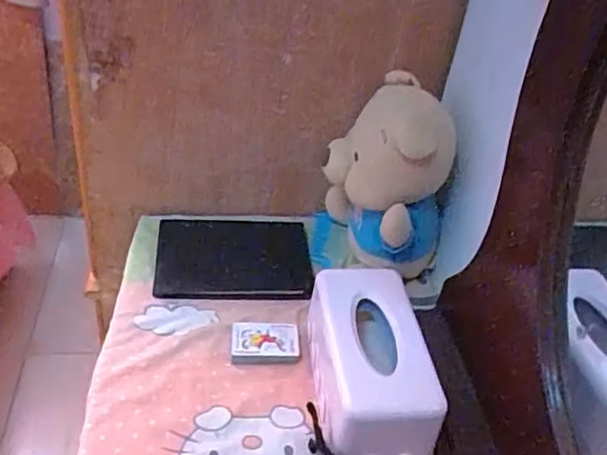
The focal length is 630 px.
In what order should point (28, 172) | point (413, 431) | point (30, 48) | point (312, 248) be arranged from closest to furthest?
point (413, 431) → point (312, 248) → point (30, 48) → point (28, 172)

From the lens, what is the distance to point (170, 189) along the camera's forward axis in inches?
42.13

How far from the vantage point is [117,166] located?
1036 millimetres

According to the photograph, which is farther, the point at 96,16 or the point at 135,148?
the point at 135,148

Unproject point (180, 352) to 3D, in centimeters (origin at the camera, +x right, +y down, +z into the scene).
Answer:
(-16.1, 16.4, 82.9)

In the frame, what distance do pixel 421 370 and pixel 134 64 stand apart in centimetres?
57.2

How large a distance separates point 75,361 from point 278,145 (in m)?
1.041

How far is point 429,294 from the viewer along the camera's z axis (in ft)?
3.072

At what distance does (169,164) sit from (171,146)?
0.038 metres

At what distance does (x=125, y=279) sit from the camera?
36.60 inches

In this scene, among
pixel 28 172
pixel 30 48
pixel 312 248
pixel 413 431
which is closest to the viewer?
pixel 413 431

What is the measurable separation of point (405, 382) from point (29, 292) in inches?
56.18

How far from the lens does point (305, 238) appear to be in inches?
39.77

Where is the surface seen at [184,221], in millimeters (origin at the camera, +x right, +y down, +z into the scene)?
(-192, -10, 1017)

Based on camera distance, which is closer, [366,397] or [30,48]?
[366,397]

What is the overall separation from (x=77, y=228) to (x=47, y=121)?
1.221 feet

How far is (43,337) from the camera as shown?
172.7 cm

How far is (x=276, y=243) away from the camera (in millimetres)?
1010

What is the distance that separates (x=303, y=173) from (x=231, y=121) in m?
0.164

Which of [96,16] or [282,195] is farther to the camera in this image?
[282,195]

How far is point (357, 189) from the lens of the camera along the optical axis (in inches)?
33.59

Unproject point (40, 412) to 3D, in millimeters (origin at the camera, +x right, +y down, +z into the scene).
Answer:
(-715, 502, 1713)

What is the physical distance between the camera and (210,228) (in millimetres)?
1014
